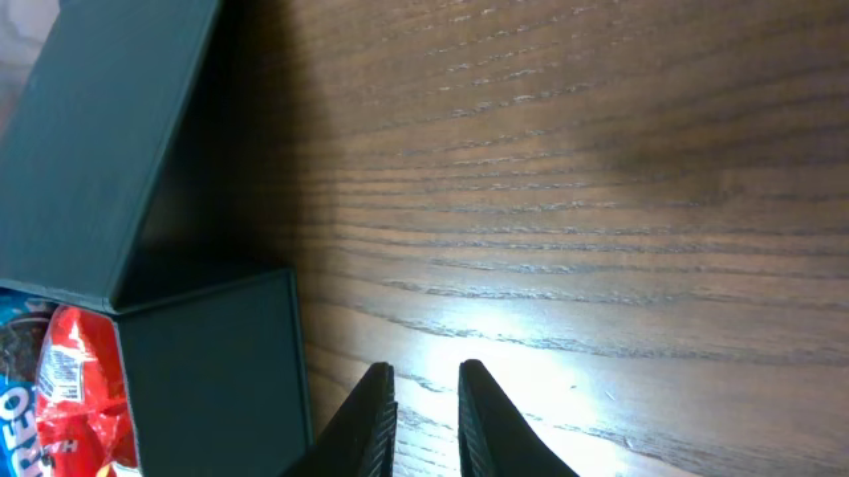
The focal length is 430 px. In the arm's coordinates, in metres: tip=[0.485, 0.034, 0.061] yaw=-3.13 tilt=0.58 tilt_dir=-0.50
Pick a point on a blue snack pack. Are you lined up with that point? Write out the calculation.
Blue snack pack: at (24, 310)
Going straight down, the gripper lands at: (517, 308)
Gap right in the picture ≈ -0.257 m
Gap up in the picture ≈ -0.029 m
Picture right, in the arm's axes = (cos(yaw), sin(yaw)) = (cos(-3.13), sin(-3.13)) = (-1.000, -0.012)
Picture up, in the arm's axes = (-sin(yaw), cos(yaw)) = (0.012, -1.000)
Move = gap right * picture right + gap up * picture up = -0.257 * (-1.000, -0.012) + (-0.029) * (0.012, -1.000) = (0.257, 0.032) m
Target = tip + move = (0.485, 0.034) + (0.257, 0.032) = (0.742, 0.066) m
Length of the move = sqrt(0.257^2 + 0.032^2) = 0.259 m
Lined up (within 0.02 m)? 0.259 >= 0.02, so no
